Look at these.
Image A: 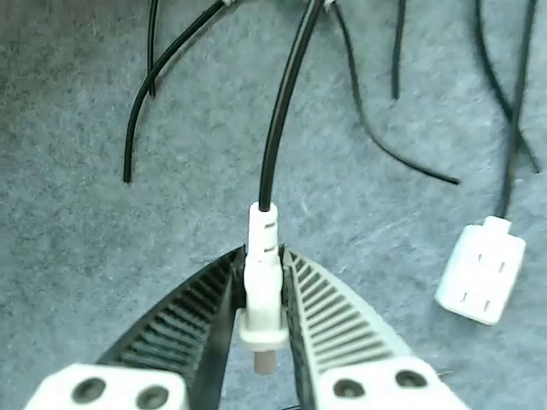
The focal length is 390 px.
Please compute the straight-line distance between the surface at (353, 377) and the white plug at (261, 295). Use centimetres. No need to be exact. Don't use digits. five centimetres
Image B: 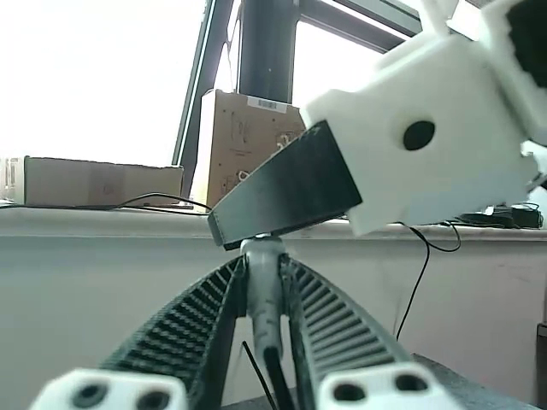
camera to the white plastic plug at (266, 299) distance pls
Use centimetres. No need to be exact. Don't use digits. twelve centimetres
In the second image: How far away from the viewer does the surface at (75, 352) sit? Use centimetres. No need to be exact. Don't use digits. forty-four centimetres
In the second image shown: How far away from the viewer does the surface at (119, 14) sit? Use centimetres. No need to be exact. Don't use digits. seventy-nine centimetres
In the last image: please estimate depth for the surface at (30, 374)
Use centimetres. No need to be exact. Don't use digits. forty-one centimetres
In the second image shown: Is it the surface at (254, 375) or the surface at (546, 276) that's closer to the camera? the surface at (254, 375)
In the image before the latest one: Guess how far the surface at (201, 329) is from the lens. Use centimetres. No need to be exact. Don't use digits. nine centimetres
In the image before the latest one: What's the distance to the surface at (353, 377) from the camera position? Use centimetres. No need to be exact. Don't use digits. seven centimetres
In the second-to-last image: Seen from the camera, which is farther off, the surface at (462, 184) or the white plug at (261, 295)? the surface at (462, 184)
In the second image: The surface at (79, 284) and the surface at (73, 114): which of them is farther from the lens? the surface at (73, 114)
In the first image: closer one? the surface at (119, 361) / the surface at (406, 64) the surface at (119, 361)
